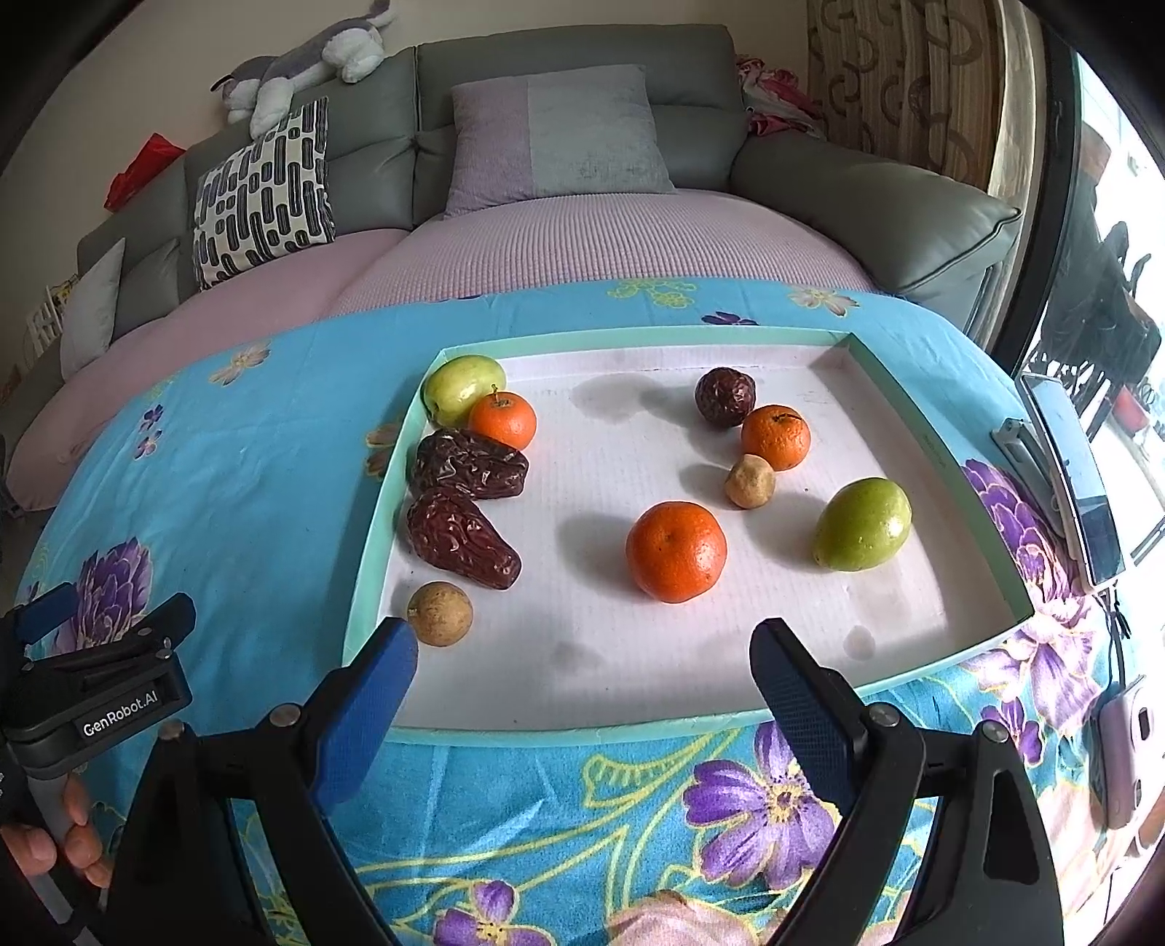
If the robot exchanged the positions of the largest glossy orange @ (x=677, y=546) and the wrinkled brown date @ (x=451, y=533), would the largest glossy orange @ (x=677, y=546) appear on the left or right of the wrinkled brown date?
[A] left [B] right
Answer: [A] left
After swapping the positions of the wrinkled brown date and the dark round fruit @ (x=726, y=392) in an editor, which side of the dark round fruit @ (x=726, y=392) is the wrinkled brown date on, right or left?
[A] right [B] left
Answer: [A] right
